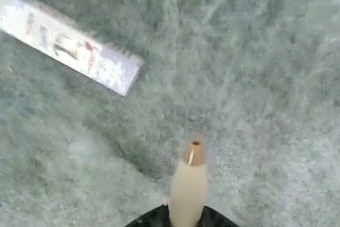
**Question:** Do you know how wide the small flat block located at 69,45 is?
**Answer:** Somewhere near 1.7 cm.

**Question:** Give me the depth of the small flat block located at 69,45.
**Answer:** 15.6 cm, roughly.

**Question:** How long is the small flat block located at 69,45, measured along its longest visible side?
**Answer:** I make the small flat block located at 69,45 about 6.5 cm.

